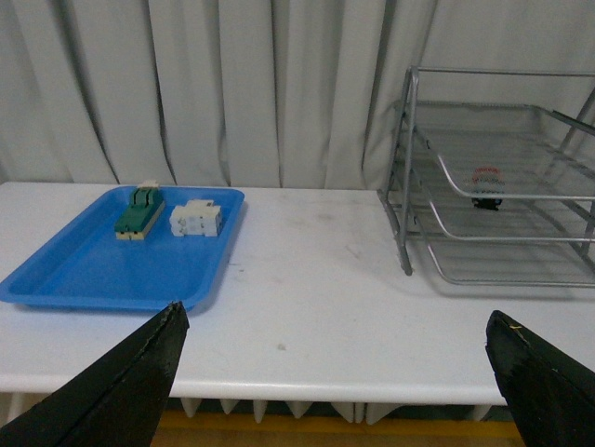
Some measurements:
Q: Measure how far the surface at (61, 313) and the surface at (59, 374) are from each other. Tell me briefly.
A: The distance of the surface at (61, 313) from the surface at (59, 374) is about 10.0 cm.
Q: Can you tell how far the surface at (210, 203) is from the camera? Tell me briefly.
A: Along the camera's viewing axis, the surface at (210, 203) is 63.5 cm out.
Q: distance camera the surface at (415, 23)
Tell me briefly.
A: The surface at (415, 23) has a depth from the camera of 59.0 cm.
